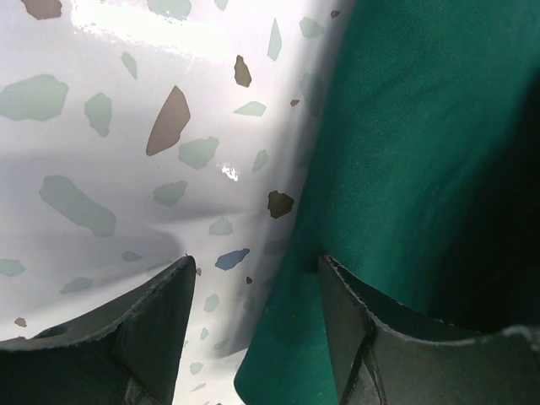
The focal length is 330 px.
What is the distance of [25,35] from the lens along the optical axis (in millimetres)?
92

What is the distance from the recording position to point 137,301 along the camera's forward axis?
92 millimetres

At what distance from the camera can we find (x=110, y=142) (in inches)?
4.59

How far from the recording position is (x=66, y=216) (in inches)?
4.67

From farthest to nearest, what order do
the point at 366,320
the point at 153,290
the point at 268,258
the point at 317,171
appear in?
the point at 268,258 > the point at 317,171 > the point at 153,290 > the point at 366,320

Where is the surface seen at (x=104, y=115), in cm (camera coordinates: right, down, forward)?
(-5.9, -3.1, 11.2)

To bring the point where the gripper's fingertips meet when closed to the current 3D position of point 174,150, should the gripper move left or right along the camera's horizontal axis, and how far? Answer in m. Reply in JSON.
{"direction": "left", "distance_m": 0.032}

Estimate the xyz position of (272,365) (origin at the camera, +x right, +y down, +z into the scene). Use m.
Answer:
(-0.001, 0.085, 0.173)

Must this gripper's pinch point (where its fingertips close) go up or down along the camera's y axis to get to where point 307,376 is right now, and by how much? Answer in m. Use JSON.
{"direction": "down", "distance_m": 0.066}

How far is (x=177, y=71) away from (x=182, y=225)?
0.214ft

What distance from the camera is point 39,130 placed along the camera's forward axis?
0.10 m

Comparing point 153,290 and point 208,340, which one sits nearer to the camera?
point 153,290

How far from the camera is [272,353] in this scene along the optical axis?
17.2cm

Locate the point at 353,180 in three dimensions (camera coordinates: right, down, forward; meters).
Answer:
(0.034, -0.011, 0.144)

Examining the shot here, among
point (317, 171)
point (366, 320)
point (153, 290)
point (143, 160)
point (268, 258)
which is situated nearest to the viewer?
point (366, 320)

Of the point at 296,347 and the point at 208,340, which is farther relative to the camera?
the point at 208,340

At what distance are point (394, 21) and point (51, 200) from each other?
14.3 centimetres

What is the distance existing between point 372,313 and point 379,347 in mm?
14

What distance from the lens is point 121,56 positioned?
0.11 metres

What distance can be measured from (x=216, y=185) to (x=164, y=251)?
0.125ft

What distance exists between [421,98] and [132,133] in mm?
120

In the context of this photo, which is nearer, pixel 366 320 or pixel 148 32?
pixel 366 320

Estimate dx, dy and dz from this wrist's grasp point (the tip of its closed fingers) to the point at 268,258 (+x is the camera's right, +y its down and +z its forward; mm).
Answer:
(4, 6, 41)

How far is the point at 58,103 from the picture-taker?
0.10 m

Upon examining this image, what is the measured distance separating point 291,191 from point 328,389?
0.11 metres

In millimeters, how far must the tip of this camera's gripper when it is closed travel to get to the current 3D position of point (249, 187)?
35

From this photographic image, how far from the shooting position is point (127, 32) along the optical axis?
0.10 m
